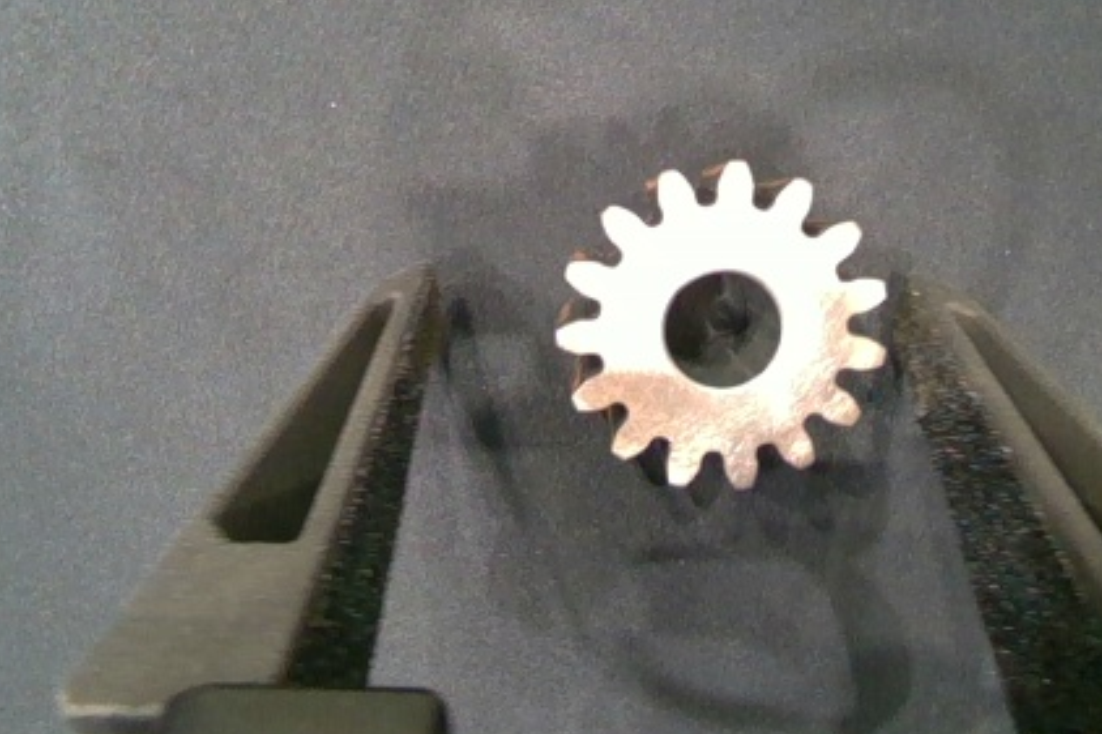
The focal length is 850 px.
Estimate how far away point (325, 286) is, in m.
0.131
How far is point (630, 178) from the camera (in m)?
0.129
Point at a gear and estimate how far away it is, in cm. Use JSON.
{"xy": [732, 239], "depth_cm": 11.2}
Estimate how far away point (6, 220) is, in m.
0.129
